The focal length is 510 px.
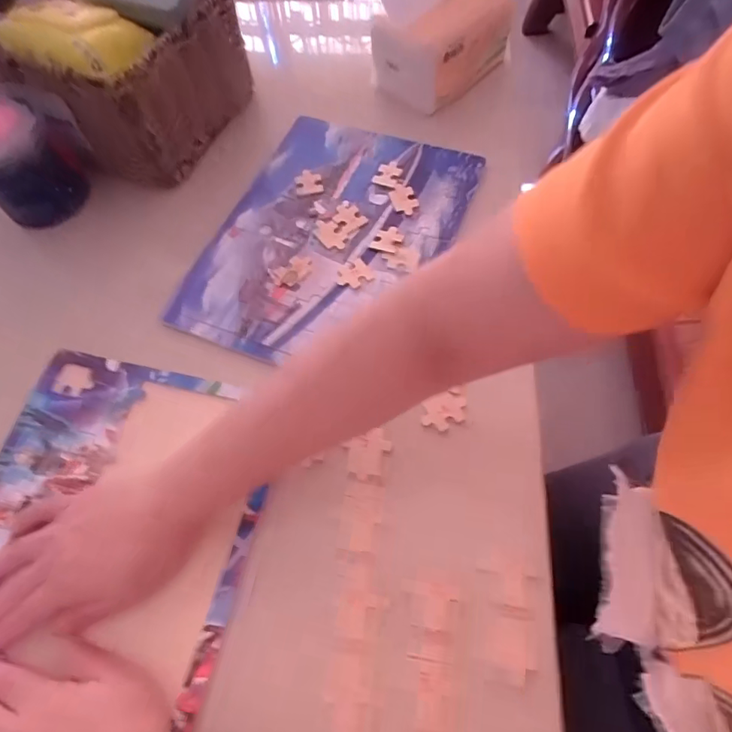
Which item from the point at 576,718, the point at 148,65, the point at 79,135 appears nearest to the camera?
the point at 576,718

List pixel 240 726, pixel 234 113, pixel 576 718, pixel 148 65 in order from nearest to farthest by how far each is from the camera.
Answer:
pixel 240 726 < pixel 576 718 < pixel 148 65 < pixel 234 113

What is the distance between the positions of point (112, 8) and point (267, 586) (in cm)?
52.9

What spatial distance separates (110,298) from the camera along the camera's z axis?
1.891 feet

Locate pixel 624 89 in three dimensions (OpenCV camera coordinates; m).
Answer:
(0.399, -0.426, 0.780)

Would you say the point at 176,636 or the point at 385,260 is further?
the point at 385,260

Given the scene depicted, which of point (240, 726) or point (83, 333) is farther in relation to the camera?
point (83, 333)

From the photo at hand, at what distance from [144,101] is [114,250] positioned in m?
0.174

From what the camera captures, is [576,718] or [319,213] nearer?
[576,718]

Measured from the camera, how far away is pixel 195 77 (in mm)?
498

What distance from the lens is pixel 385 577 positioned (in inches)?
13.65

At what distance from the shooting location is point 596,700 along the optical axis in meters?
0.381

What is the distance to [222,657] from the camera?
327 mm

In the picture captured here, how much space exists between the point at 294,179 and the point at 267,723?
46.0 cm

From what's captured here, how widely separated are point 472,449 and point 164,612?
0.240 metres

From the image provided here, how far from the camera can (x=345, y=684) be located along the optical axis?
1.047 feet

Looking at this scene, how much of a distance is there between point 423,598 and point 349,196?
370mm

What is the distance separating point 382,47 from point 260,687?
0.590 meters

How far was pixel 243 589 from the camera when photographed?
0.346 meters

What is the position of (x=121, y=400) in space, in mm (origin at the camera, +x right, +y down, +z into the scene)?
(-201, 29, 416)

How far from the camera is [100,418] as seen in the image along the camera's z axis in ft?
1.346

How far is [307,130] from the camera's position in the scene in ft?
1.784

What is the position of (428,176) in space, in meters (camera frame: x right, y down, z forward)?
(0.063, -0.192, 0.513)
